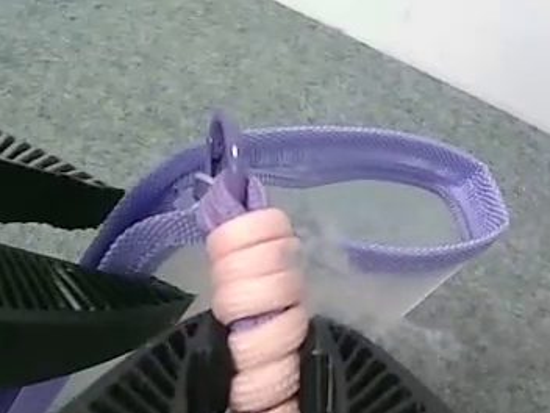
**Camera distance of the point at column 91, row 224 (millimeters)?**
194

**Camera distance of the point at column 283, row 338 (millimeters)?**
123

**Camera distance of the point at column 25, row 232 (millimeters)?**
426

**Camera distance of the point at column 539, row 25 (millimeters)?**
491

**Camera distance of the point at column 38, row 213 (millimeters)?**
183

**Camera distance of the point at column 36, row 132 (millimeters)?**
477

